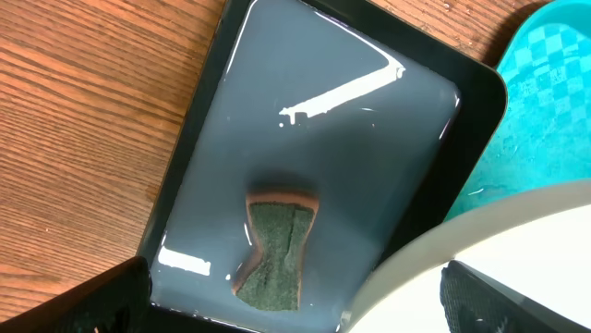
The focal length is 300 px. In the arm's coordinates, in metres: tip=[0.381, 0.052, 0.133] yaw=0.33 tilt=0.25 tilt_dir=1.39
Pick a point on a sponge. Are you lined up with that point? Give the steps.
Sponge: pixel (282, 212)
Going straight down, the gripper lands at: (273, 169)
Gap right in the picture ~ 0.005 m
Gap up in the picture ~ -0.025 m
Picture right, in the arm's axes = (cos(yaw), sin(yaw)) = (cos(0.33), sin(0.33)) = (0.946, 0.324)
Picture up, in the arm's axes = (-sin(yaw), cos(yaw)) = (-0.324, 0.946)
Move = gap right * picture right + gap up * picture up = 0.005 * (0.946, 0.324) + (-0.025) * (-0.324, 0.946) = (0.013, -0.022) m
New position = tip + move = (0.381, 0.052) + (0.013, -0.022) = (0.394, 0.030) m
Length of the move = sqrt(0.013**2 + (-0.022)**2) = 0.026 m
Lined up (within 0.02 m)? 0.026 >= 0.02, so no
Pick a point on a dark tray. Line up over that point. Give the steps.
Dark tray: pixel (476, 80)
Going straight down, the gripper lands at: (273, 169)
Gap right in the picture ~ 0.138 m
Gap up in the picture ~ 0.066 m
Picture right, in the arm's axes = (cos(yaw), sin(yaw)) = (cos(0.33), sin(0.33)) = (0.946, 0.324)
Picture up, in the arm's axes = (-sin(yaw), cos(yaw)) = (-0.324, 0.946)
Move = gap right * picture right + gap up * picture up = 0.138 * (0.946, 0.324) + 0.066 * (-0.324, 0.946) = (0.109, 0.107) m
New position = tip + move = (0.381, 0.052) + (0.109, 0.107) = (0.490, 0.159) m
Length of the move = sqrt(0.109**2 + 0.107**2) = 0.153 m
Lined up to begin with (within 0.02 m)? 0.153 >= 0.02, so no
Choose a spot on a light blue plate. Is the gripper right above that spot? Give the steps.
Light blue plate: pixel (536, 156)
Going straight down, the gripper lands at: (273, 169)
Gap right in the picture ~ 0.223 m
Gap up in the picture ~ 0.006 m
Picture right, in the arm's axes = (cos(yaw), sin(yaw)) = (cos(0.33), sin(0.33)) = (0.946, 0.324)
Picture up, in the arm's axes = (-sin(yaw), cos(yaw)) = (-0.324, 0.946)
Move = gap right * picture right + gap up * picture up = 0.223 * (0.946, 0.324) + 0.006 * (-0.324, 0.946) = (0.209, 0.078) m
New position = tip + move = (0.381, 0.052) + (0.209, 0.078) = (0.590, 0.130) m
Length of the move = sqrt(0.209**2 + 0.078**2) = 0.223 m
Lined up (within 0.02 m)? 0.223 >= 0.02, so no
